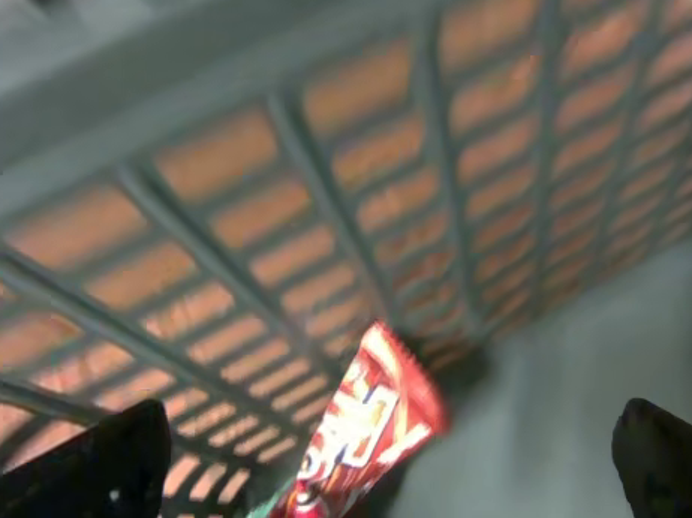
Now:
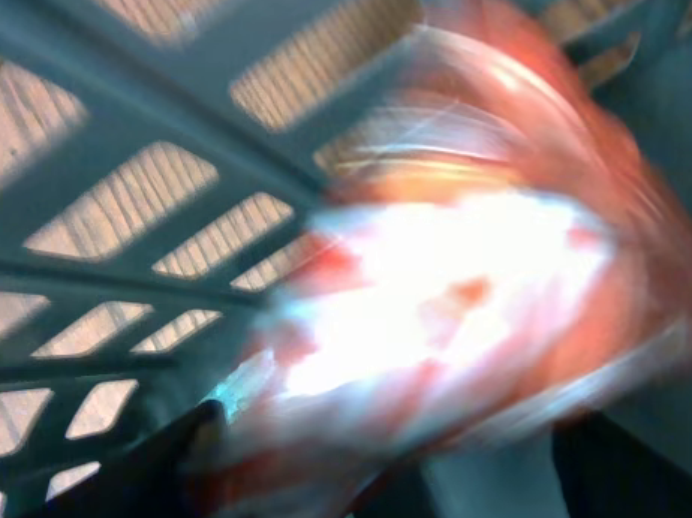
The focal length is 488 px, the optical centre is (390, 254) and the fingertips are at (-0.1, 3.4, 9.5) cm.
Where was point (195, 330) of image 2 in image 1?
[283, 450]
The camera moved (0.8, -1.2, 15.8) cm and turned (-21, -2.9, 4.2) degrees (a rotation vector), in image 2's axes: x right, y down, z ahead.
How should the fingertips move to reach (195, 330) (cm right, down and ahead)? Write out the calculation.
In image 1: (283, 450)
Lens distortion: small
Corrected for the turn = (283, 450) rotated by (21, 2.9, -4.2) degrees = (323, 266)
Parallax in x = 323 - 195 = 128 px
Pixels from centre = 323 - 390 = -67 px
Depth = (focal length * move right - pixels from centre * move ahead) / parallax = (488 * 0.8 - (-67) * 15.8) / 128 = (390.4 - (-1058.6)) / 128 = 1449 / 128 = 11.3 cm
Right of the camera = (x - centre x) * depth / focal length = (195 - 390) * 11.3 / 488 = -4.5 cm
Down from the camera = (y - centre y) * depth / focal length = (330 - 254) * 11.3 / 488 = 1.8 cm
From the fingertips = (right, down, depth) - fingertips = (-4.5, 1.8, 11.3) - (-0.1, 3.4, 9.5) = (-4.4, -1.6, 1.8) cm
Between the fingers? no
